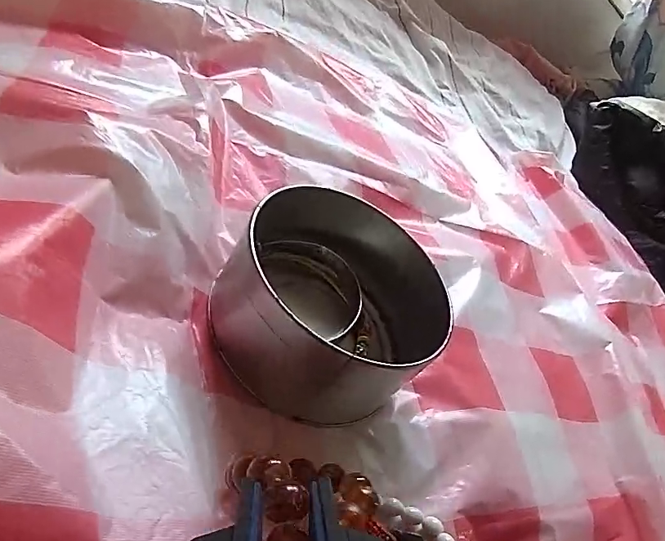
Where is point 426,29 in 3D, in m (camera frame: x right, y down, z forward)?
(0.156, -0.393, 0.740)

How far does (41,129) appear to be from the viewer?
0.183m

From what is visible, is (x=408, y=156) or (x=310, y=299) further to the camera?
(x=408, y=156)

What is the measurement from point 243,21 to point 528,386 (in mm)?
347

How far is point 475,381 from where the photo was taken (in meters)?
0.262

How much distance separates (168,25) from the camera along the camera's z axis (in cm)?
32.9

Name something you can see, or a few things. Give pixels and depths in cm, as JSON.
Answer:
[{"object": "round metal tin", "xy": [283, 359], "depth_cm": 18.1}]

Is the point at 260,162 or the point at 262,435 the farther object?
the point at 260,162

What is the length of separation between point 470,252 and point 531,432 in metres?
0.141

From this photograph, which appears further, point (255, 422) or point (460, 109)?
point (460, 109)

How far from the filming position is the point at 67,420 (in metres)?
0.124

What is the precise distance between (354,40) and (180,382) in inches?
21.66

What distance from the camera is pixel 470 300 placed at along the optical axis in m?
0.313

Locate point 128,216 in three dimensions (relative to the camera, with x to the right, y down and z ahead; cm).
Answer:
(-8.1, -2.4, 19.3)

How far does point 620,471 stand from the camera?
28.4 cm

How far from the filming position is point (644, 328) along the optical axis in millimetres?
502

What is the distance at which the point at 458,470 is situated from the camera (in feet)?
0.711

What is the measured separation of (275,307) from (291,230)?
2.68 inches
